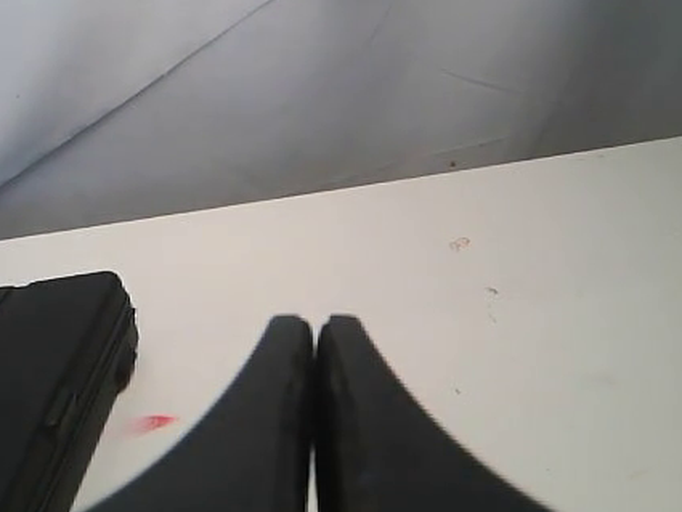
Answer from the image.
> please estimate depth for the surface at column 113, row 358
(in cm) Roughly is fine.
Approximately 49 centimetres.
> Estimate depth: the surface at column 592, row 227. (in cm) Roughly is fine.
The surface at column 592, row 227 sits about 60 centimetres away.
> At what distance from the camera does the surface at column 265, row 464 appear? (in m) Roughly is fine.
The depth is 0.08 metres.
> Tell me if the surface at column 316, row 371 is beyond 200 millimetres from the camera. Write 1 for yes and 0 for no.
0
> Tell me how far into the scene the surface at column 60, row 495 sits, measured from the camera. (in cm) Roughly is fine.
40 centimetres.
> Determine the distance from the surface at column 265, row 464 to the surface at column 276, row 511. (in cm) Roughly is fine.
Approximately 1 centimetre.
